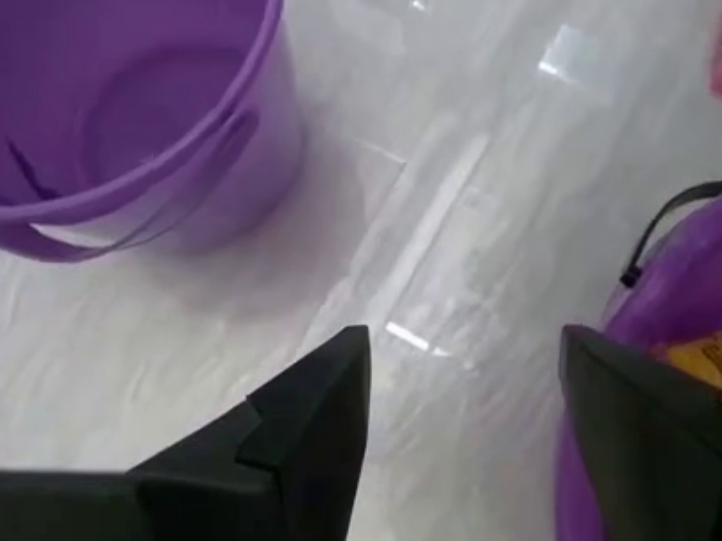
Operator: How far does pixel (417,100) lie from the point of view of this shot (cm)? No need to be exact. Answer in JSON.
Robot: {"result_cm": 28}
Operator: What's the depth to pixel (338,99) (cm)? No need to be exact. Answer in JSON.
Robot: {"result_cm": 28}
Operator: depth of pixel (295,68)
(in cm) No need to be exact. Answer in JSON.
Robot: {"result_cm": 29}
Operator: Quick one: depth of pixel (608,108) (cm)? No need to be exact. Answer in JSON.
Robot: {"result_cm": 27}
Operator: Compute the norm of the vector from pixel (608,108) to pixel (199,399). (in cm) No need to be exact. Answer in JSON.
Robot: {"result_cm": 23}
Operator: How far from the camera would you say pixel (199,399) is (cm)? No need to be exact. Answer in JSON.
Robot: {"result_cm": 26}
